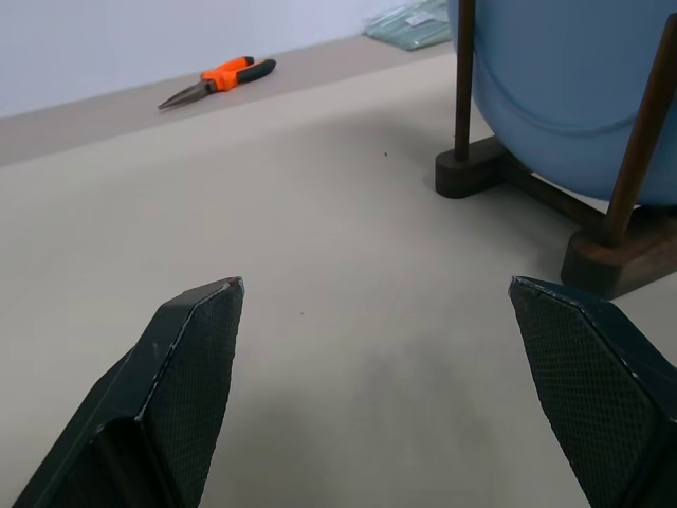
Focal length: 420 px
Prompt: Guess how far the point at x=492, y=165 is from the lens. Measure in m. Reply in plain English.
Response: Seen from the camera, the point at x=492, y=165 lies at a depth of 0.228 m.

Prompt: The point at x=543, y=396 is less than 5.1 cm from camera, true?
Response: no

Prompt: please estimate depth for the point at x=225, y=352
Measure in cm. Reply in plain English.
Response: In this image, the depth of the point at x=225, y=352 is roughly 8.9 cm.

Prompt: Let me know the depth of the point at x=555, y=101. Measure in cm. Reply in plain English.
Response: Looking through the camera, the point at x=555, y=101 is about 15.9 cm away.

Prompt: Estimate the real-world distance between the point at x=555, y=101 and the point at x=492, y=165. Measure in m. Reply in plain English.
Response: Measured in 3D, the distance from the point at x=555, y=101 to the point at x=492, y=165 is 0.069 m.

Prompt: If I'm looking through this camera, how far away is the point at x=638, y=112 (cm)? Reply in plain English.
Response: The point at x=638, y=112 has a depth from the camera of 12.8 cm.

